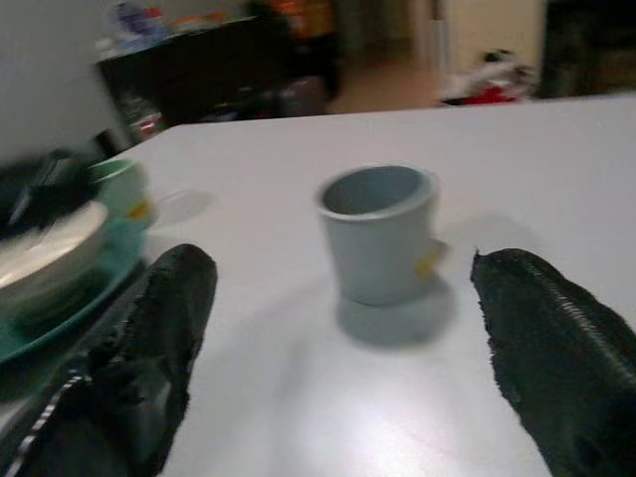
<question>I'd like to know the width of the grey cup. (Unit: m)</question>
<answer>0.075 m</answer>
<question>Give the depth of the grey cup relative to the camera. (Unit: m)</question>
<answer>0.253 m</answer>
